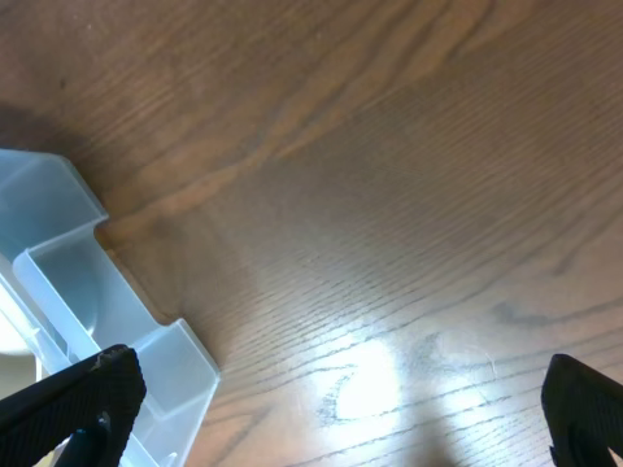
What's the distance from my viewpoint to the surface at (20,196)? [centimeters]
30 centimeters or so.
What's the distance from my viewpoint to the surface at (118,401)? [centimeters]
9 centimeters or so.
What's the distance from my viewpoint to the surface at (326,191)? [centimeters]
32 centimeters or so.
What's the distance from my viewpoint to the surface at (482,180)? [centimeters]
30 centimeters or so.
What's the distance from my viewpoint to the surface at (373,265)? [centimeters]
33 centimeters or so.
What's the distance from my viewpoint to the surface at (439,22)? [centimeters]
28 centimeters or so.
